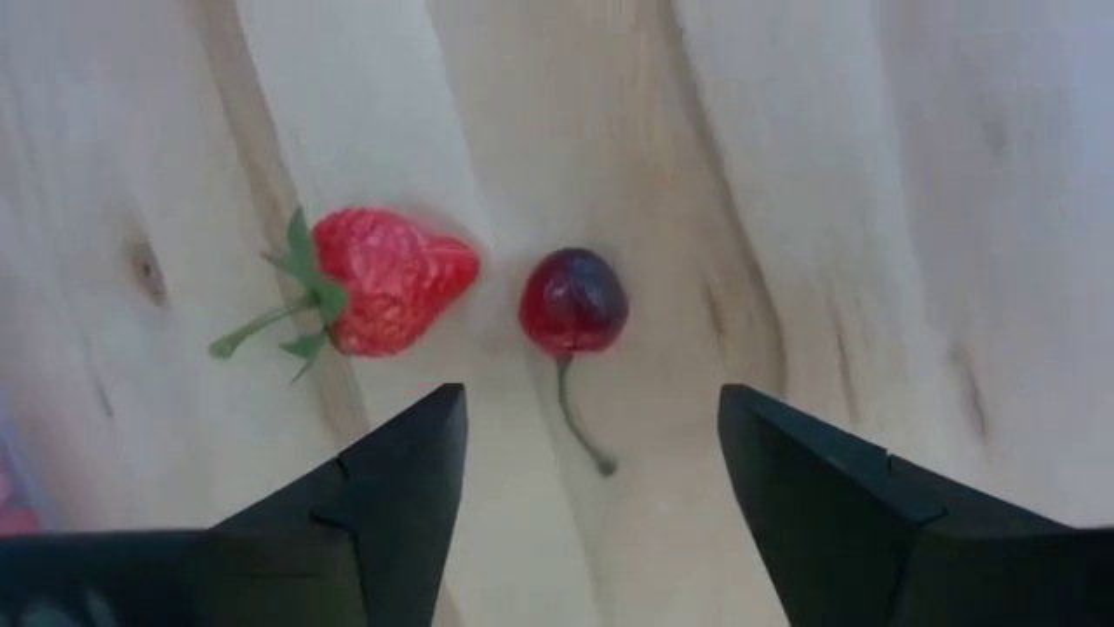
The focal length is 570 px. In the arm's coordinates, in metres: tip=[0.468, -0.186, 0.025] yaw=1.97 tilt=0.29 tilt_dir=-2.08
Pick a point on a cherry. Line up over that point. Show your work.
Cherry: pixel (575, 302)
Where the gripper would land: (617, 377)
Error right in the image ~ -0.008 m
Error up in the image ~ 0.020 m
Image right, in the arm's axes = (cos(yaw), sin(yaw)) = (cos(1.97), sin(1.97)) = (-0.389, 0.921)
Image up, in the arm's axes = (-sin(yaw), cos(yaw)) = (-0.921, -0.389)
Move = error right * image right + error up * image up = -0.008 * (-0.389, 0.921) + 0.020 * (-0.921, -0.389) = (-0.015, -0.015) m
Target = tip + move = (0.468, -0.186) + (-0.015, -0.015) = (0.453, -0.201) m
Distance to move = sqrt((-0.015)**2 + (-0.015)**2) = 0.021 m
Lined up before the move (within 0.02 m)? 0.021 >= 0.02, so no
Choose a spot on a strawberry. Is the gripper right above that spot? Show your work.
Strawberry: pixel (392, 281)
Where the gripper would land: (617, 377)
Error right in the image ~ -0.042 m
Error up in the image ~ 0.024 m
Image right, in the arm's axes = (cos(yaw), sin(yaw)) = (cos(1.97), sin(1.97)) = (-0.389, 0.921)
Image up, in the arm's axes = (-sin(yaw), cos(yaw)) = (-0.921, -0.389)
Move = error right * image right + error up * image up = -0.042 * (-0.389, 0.921) + 0.024 * (-0.921, -0.389) = (-0.006, -0.048) m
Target = tip + move = (0.468, -0.186) + (-0.006, -0.048) = (0.462, -0.234) m
Distance to move = sqrt((-0.006)**2 + (-0.048)**2) = 0.048 m
Lined up (within 0.02 m)? 0.048 >= 0.02, so no
